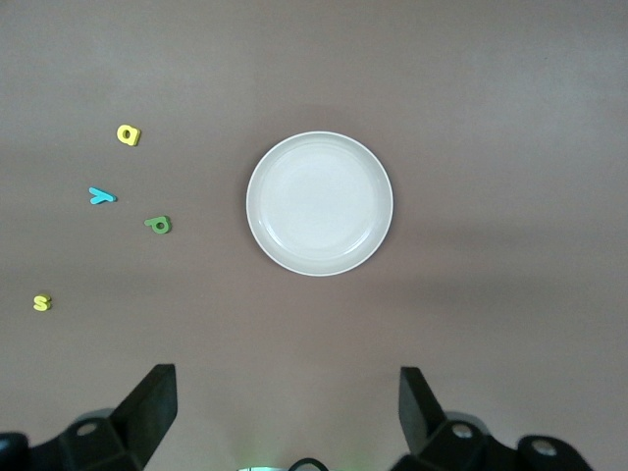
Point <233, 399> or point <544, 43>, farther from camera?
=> Point <233, 399>.
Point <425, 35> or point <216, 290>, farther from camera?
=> Point <216, 290>.
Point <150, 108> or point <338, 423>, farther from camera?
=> Point <338, 423>.
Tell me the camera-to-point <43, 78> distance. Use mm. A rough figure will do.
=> 497 mm.
